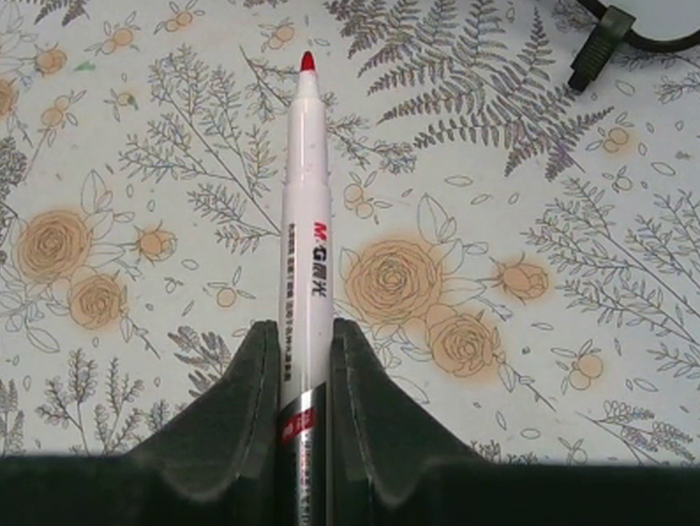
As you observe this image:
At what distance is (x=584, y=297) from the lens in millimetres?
298

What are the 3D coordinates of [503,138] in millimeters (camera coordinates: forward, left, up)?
(330, -72, 59)

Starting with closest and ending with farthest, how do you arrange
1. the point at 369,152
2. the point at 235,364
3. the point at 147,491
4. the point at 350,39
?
the point at 147,491 < the point at 235,364 < the point at 369,152 < the point at 350,39

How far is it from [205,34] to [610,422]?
280mm

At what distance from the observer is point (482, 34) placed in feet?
1.155

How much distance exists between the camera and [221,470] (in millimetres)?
69

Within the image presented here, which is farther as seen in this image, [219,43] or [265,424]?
[219,43]

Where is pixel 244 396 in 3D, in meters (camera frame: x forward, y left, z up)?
(0.095, 0.015, -0.018)

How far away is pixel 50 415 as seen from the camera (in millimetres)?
309

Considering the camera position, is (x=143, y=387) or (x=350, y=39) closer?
(x=143, y=387)

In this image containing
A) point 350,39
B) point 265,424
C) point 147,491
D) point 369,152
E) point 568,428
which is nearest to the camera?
point 147,491

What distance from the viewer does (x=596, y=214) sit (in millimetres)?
311

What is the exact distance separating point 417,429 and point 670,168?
27.3 cm

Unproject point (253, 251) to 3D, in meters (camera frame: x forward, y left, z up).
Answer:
(0.325, 0.046, 0.005)

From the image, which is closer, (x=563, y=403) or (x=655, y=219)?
(x=563, y=403)

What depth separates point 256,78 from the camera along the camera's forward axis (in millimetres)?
360

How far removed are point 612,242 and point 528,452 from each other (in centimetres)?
9.8

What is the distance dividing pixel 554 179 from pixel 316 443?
0.239m

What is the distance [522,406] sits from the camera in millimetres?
285

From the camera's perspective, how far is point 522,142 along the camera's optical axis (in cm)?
32.8

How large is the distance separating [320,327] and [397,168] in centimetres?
21.6

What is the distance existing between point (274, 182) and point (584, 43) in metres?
0.159

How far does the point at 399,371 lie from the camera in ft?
0.974
